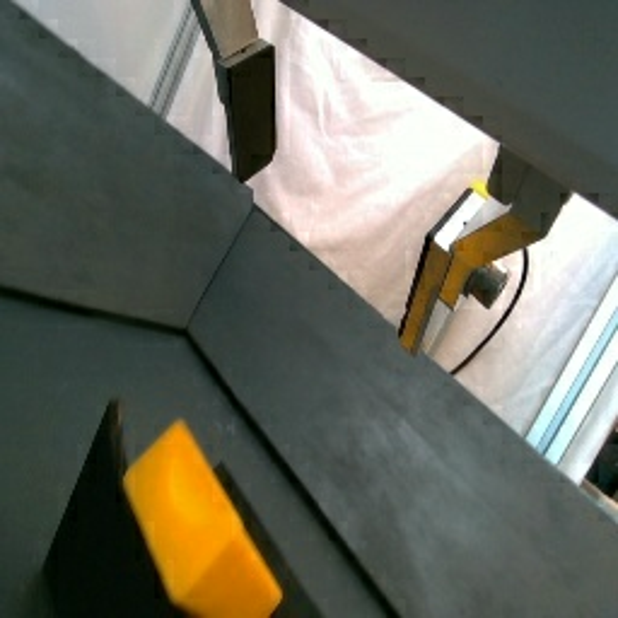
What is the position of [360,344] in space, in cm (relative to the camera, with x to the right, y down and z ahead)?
(7.3, 3.0, 46.4)

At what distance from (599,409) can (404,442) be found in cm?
23.7

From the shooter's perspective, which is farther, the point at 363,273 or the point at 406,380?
the point at 363,273

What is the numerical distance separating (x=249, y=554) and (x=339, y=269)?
0.477 metres

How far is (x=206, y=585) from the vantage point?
0.139m

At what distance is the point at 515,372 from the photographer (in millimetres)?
493

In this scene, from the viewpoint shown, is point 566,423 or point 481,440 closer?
point 481,440

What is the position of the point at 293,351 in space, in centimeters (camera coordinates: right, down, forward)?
(-1.0, 3.6, 45.7)

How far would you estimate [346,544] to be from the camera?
337 mm

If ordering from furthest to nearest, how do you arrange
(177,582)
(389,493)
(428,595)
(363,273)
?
(363,273)
(389,493)
(428,595)
(177,582)

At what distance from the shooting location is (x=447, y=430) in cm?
40.1

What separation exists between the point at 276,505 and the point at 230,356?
0.159 meters

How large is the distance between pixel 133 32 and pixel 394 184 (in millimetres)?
719

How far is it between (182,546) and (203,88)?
35.68 inches

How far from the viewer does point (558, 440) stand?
16.76 inches

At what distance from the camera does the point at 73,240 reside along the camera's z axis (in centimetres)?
36.6

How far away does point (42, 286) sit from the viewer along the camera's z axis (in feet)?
1.108

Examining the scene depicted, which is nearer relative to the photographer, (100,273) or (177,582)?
(177,582)

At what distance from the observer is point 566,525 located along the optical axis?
347mm

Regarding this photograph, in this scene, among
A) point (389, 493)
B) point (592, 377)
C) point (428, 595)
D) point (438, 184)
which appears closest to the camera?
point (428, 595)

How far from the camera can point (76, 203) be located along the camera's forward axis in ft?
1.222

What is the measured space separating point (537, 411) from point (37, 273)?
22.20 inches

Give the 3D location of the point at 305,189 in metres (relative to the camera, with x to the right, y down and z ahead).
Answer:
(0.007, -0.163, 0.671)
